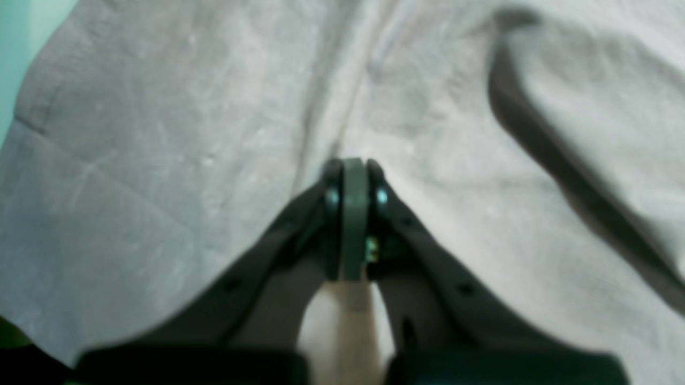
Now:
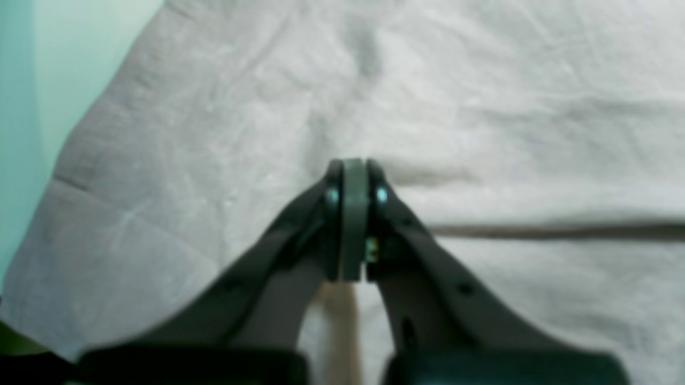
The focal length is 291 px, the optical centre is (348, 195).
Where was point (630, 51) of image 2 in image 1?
out of view
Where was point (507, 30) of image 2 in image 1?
out of view
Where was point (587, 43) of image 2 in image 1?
out of view
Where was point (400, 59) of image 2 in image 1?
out of view
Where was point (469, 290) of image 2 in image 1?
on the gripper
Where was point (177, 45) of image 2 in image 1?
out of view
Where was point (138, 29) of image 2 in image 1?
out of view
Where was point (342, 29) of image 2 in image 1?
out of view
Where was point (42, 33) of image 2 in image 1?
out of view
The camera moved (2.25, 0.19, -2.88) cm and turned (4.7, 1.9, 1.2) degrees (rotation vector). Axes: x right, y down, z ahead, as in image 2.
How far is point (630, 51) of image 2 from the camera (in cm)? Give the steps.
Match in image 1: out of view, so can't triangulate
Depth ≈ 14.9 cm
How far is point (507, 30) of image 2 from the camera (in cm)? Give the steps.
Match in image 1: out of view, so can't triangulate
Depth ≈ 14.8 cm
